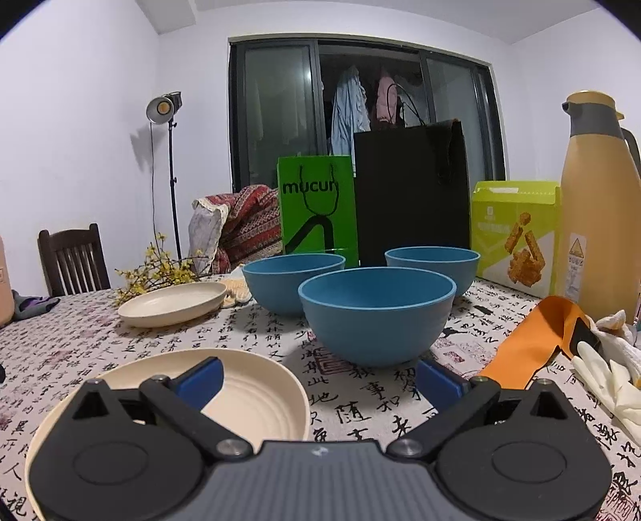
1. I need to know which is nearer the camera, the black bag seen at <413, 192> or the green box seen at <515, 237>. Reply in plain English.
Between the black bag seen at <413, 192> and the green box seen at <515, 237>, the lens is nearest to the green box.
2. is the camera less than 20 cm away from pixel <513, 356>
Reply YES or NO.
NO
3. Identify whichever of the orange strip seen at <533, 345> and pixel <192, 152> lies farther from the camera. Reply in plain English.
Comparing the orange strip seen at <533, 345> with pixel <192, 152>, the object at greater depth is pixel <192, 152>.
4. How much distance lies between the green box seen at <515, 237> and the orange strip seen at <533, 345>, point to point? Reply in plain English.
In the real scene, the green box seen at <515, 237> and the orange strip seen at <533, 345> are separated by 27.5 cm, point to point.
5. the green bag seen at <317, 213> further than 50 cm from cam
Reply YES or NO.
YES
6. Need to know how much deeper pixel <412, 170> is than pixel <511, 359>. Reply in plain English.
Pixel <412, 170> is farther from the camera than pixel <511, 359> by 35.4 cm.
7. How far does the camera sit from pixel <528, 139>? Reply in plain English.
In camera coordinates, pixel <528, 139> has a depth of 214.1 cm.
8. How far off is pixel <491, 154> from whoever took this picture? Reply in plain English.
From where the picture was taken, pixel <491, 154> is about 229.2 cm away.
